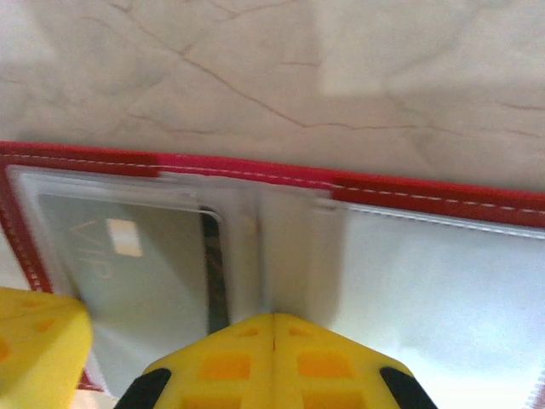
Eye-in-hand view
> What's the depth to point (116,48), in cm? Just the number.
7
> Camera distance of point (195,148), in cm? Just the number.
8
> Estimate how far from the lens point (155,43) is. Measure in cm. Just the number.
7
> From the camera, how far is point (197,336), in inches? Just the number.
4
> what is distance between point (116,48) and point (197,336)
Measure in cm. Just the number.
8
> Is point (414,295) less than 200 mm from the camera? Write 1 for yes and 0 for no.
1
